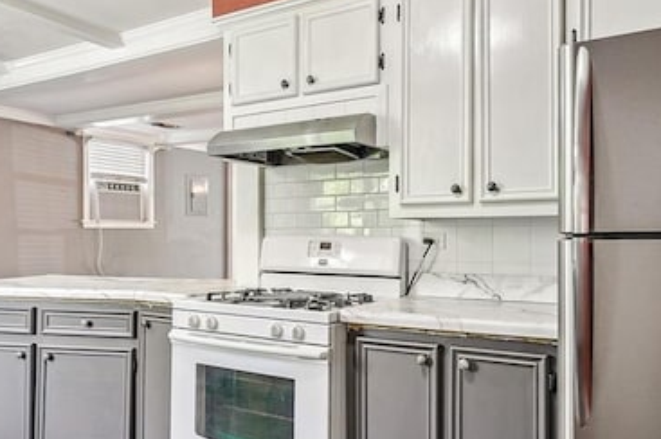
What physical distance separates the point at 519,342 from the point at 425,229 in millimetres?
960

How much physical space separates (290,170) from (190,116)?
3.16 m

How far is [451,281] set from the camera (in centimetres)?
256

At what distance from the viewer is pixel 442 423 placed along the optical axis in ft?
6.26

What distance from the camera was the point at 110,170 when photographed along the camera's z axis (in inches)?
265

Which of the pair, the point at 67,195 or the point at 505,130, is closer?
the point at 505,130

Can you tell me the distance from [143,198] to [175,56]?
11.6ft

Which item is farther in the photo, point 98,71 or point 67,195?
point 67,195

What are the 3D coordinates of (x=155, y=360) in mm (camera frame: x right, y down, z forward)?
(-797, 649, 2646)

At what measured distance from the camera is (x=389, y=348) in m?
2.02

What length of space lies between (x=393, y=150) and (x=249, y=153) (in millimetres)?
717

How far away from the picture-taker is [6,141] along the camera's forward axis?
579cm

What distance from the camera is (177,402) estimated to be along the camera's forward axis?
8.00 feet

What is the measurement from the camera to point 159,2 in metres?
3.34

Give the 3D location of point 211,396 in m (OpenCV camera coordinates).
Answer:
(-0.48, 0.72, 2.35)

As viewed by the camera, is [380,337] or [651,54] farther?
[380,337]

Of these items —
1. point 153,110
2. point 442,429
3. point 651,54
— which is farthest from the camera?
point 153,110

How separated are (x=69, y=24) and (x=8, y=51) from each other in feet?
3.30

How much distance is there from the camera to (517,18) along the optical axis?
2.18 meters

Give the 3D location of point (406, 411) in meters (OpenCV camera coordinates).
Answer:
(0.27, 0.67, 1.98)

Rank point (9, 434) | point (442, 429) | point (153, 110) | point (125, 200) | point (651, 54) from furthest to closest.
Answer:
point (125, 200) → point (153, 110) → point (9, 434) → point (442, 429) → point (651, 54)

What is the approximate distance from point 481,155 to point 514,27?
0.50m

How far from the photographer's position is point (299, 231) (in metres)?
3.01
